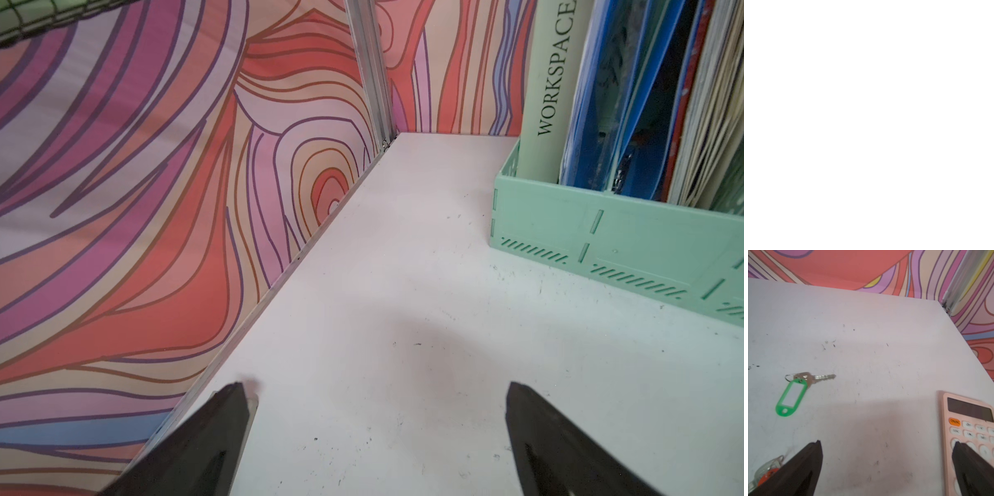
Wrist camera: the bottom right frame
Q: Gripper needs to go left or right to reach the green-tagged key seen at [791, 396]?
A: left
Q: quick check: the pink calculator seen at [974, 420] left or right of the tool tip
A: right
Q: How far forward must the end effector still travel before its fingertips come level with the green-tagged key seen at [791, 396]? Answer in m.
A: approximately 0.081 meters
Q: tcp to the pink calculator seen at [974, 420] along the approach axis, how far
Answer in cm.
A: approximately 8.9 centimeters
